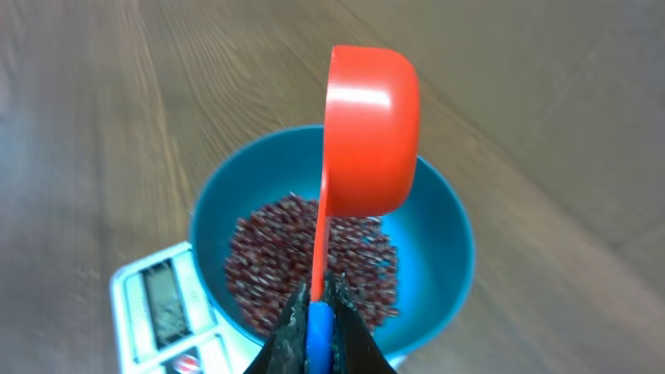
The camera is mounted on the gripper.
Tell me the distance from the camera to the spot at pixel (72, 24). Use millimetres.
525 mm
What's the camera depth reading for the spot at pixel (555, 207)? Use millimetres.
374 mm
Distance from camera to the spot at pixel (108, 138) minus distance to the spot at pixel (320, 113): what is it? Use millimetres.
-70 mm
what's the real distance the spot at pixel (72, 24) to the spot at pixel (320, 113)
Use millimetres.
432 mm
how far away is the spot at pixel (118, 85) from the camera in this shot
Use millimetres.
435 mm
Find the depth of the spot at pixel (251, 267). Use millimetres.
227 mm
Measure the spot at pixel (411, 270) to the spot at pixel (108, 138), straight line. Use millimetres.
348 mm
